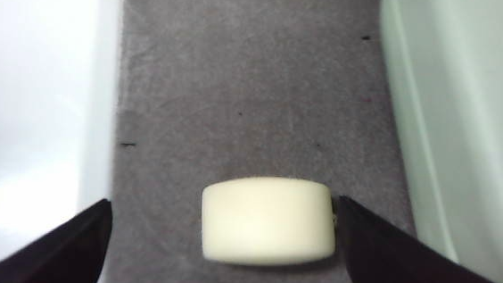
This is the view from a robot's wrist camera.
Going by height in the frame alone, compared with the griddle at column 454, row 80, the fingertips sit lower.
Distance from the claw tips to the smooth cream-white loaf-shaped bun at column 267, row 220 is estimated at 57 mm.
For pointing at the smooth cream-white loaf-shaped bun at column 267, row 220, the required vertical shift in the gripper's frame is down.
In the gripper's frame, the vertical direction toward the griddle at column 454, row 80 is up.
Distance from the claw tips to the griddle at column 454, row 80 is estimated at 96 mm.
